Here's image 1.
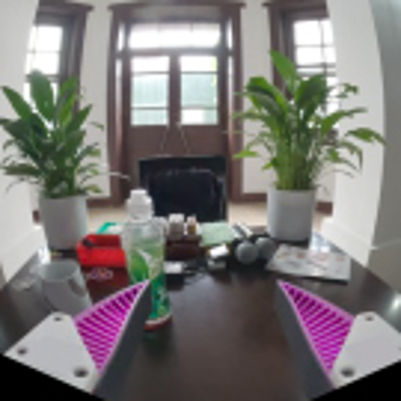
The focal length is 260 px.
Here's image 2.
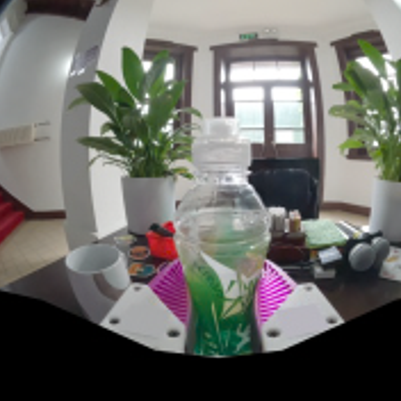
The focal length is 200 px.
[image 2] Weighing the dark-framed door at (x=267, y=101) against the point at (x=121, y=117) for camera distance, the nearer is the point at (x=121, y=117).
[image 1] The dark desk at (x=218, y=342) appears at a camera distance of 36.7 cm.
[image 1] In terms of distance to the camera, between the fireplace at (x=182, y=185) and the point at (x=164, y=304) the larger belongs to the fireplace at (x=182, y=185).
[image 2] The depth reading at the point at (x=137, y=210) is 50.8 cm.
